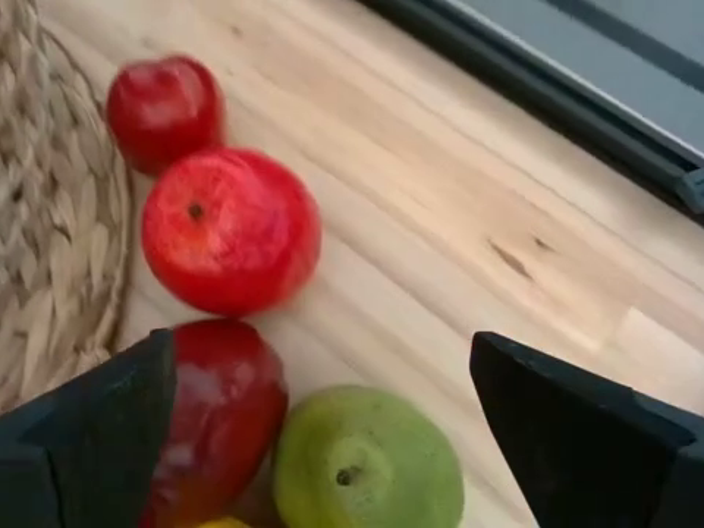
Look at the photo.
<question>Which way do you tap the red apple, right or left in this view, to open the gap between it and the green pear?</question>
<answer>Left.</answer>
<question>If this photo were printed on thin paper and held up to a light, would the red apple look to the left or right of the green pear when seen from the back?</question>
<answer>Right.</answer>
